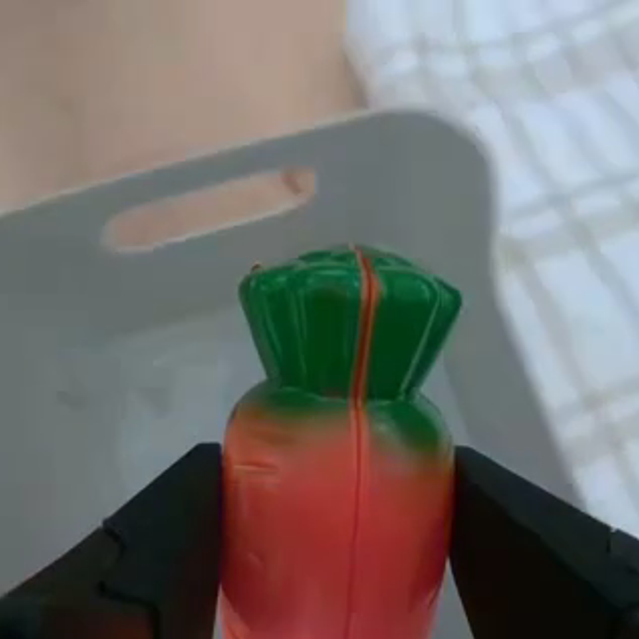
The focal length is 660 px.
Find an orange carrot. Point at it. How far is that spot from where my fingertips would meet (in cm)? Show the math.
Where the fingertips would meet: pixel (347, 482), depth ≈ 11.0 cm
Orange carrot: pixel (339, 555), depth ≈ 8.1 cm
Forward = object depth - fingertip depth = 8.1 - 11.0 = -2.9 cm
Right of the fingertips ≈ -0.4 cm
Down from the fingertips ≈ 0.4 cm
Distance = √(forward² + right² + down²) = √((-2.9)² + (-0.4)² + 0.4²) = 3.0 cm
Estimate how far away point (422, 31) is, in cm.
22.8
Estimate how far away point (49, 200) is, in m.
0.149
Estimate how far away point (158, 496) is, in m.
0.085
